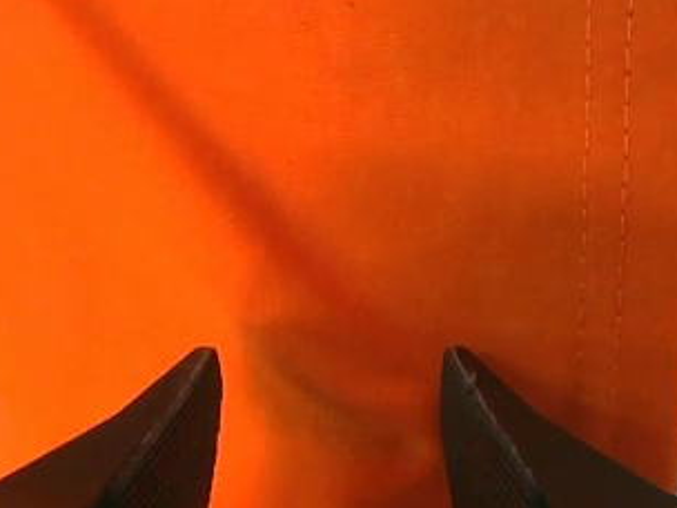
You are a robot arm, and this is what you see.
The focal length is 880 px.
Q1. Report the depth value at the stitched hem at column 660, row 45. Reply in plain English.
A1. The stitched hem at column 660, row 45 is at a depth of 12.1 cm.

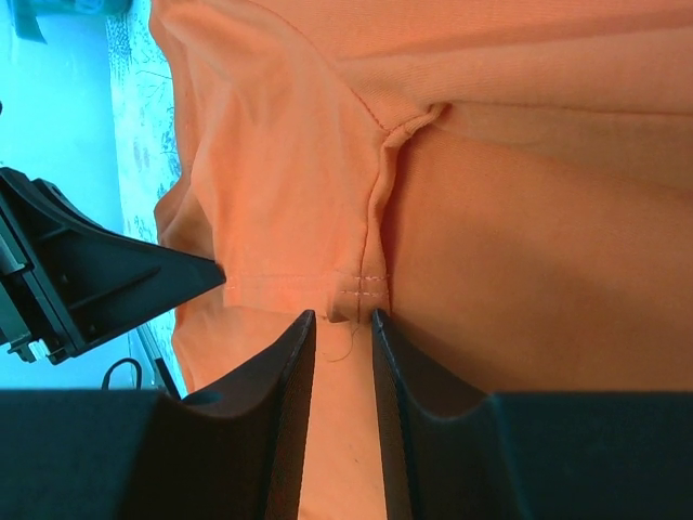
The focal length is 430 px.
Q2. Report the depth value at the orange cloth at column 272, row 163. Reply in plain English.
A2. The orange cloth at column 272, row 163 is at a depth of 19.5 cm.

